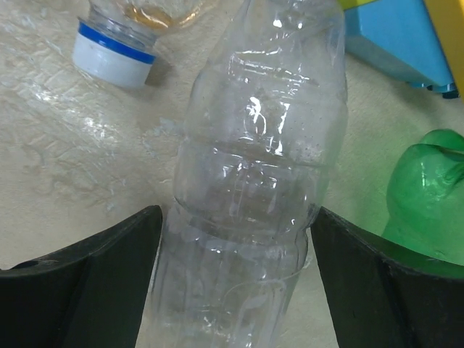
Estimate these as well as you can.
Query: If you cropped inward from the right edge of this photo, which would be cut off first, the green bottle at (x=425, y=185) or the cap at (x=102, y=56)?
a) the green bottle
b) the cap
Result: a)
Query: If this photo were rotated a quarter turn clockwise, which part would the green bottle at (x=425, y=185) end up in, top or bottom?
a) bottom
b) top
Result: a)
